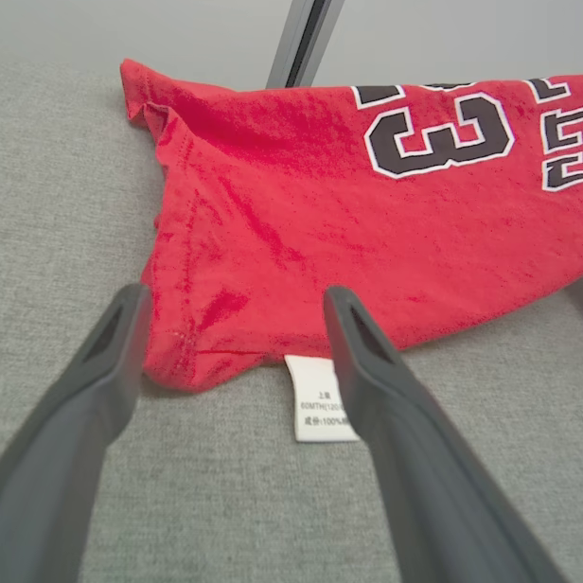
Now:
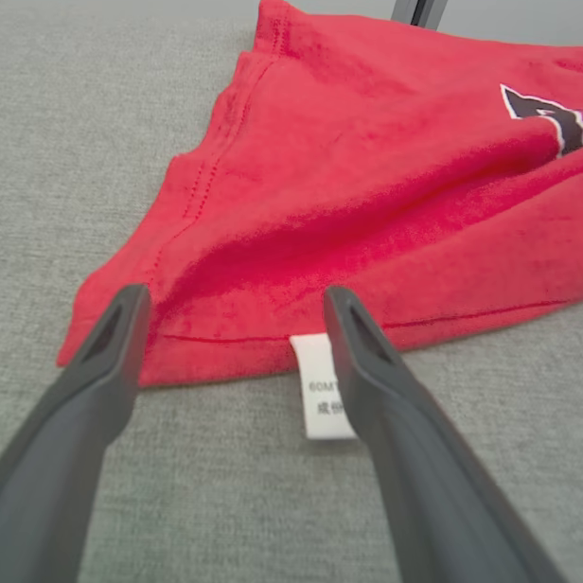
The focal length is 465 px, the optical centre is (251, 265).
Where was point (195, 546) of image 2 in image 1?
out of view
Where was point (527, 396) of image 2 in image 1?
[277, 428]
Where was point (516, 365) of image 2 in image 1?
[274, 402]
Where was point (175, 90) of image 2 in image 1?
[23, 139]
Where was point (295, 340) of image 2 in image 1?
hidden
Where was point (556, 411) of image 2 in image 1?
[298, 440]
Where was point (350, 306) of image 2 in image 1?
on the gripper
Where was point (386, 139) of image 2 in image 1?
[206, 204]
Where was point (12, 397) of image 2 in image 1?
out of view
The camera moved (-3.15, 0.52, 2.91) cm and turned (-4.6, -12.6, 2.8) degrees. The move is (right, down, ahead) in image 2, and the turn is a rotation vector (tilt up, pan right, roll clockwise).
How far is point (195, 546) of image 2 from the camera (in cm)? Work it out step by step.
Match in image 1: out of view, so can't triangulate
Depth ~ 10.2 cm
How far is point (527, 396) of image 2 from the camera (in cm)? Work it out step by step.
Match in image 1: (277, 428)
Lens distortion: small
With the camera's turn undone = (277, 428) rotated by (4.6, 12.6, -2.8) degrees = (388, 388)
Shift in x = 388 - 527 = -139 px
Pixels from centre = 388 - 251 = 137 px
Depth = (focal length * move right - pixels from centre * move ahead) / shift = (465 * (-3.15) - 137 * 2.91) / (-139) = (-1464.75 - 398.67) / (-139) = -1863.42 / (-139) = 13.4 cm
